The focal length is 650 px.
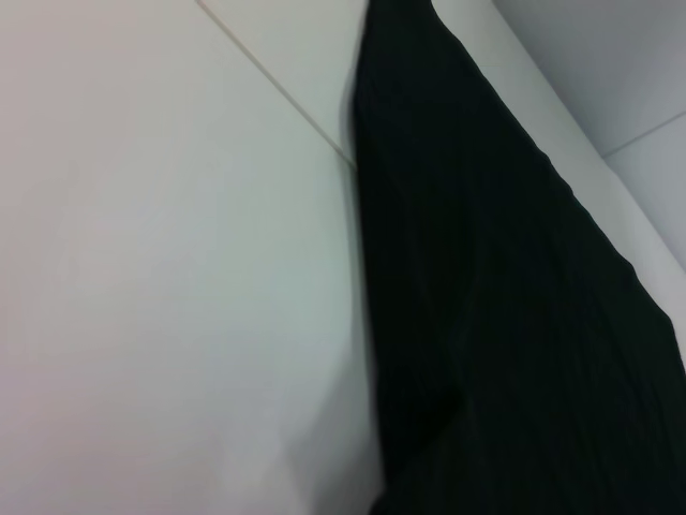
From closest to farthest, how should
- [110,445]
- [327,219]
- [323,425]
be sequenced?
[110,445] < [323,425] < [327,219]

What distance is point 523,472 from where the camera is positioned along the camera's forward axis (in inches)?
12.06

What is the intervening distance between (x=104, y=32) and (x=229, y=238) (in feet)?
0.262

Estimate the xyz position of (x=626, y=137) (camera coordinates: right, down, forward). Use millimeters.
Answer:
(394, -167, 893)

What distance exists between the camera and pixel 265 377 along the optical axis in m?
0.208

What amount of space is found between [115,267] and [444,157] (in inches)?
10.55

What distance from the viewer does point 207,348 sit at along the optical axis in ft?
0.636

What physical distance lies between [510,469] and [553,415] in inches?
2.98

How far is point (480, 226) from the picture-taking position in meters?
0.401

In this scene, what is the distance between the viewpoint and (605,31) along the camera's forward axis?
31.81 inches

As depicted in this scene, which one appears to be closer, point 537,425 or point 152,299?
point 152,299

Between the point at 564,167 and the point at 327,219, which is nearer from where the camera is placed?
the point at 327,219

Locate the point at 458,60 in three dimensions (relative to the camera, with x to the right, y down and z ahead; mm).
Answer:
(98, -160, 525)

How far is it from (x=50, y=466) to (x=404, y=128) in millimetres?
283

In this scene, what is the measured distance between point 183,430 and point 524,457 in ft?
0.646

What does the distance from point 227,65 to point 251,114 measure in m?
0.023

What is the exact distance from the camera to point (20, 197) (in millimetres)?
167

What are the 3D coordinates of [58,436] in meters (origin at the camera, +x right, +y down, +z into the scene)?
(-0.062, 0.039, 0.148)

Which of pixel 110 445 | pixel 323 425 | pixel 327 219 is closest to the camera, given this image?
pixel 110 445

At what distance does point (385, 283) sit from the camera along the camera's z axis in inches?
11.21

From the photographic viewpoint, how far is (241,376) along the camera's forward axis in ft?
0.657

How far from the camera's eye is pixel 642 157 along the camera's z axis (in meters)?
0.906

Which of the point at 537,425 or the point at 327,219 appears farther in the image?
the point at 537,425
